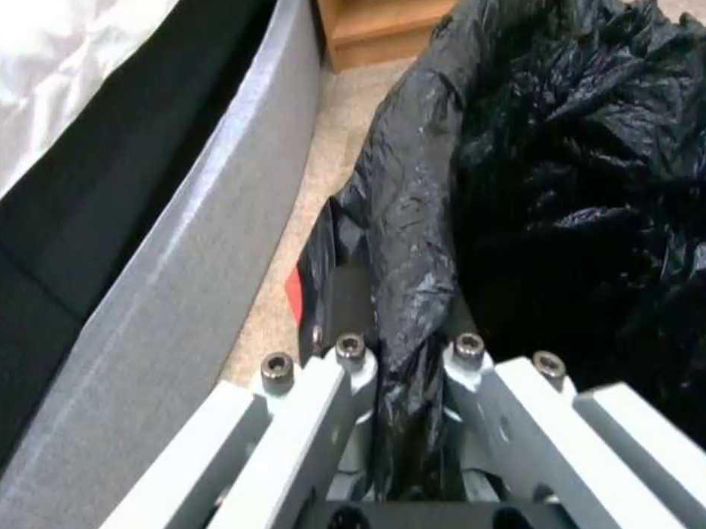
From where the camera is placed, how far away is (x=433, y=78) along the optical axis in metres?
0.130

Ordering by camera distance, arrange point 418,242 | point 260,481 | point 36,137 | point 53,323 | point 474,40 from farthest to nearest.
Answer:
point 53,323, point 36,137, point 474,40, point 418,242, point 260,481

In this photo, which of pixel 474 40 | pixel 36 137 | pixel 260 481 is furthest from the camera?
pixel 36 137

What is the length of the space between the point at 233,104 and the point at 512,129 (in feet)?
1.640

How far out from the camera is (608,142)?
16.4cm

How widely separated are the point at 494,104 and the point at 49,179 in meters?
0.398

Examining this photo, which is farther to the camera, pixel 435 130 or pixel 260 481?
pixel 435 130

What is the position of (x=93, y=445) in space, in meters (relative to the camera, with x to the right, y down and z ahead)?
(-0.274, 0.143, 0.383)

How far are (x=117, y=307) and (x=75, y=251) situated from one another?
6.1cm

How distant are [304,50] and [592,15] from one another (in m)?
0.685

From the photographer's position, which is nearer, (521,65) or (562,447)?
(562,447)

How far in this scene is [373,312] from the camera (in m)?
0.103

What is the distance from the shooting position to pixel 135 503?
0.060m

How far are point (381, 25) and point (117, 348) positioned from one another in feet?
2.388

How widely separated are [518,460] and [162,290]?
0.448 m

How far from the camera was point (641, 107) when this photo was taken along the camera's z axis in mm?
159

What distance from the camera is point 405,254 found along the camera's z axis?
0.340ft

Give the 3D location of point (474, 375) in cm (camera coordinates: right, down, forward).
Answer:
(2.9, 2.0, 8.9)

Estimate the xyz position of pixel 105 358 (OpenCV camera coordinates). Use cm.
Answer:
(-26.3, 7.5, 38.5)

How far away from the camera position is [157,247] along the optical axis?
44.4cm

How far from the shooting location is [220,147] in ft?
1.728

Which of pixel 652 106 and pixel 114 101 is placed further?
pixel 114 101

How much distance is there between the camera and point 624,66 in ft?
0.520
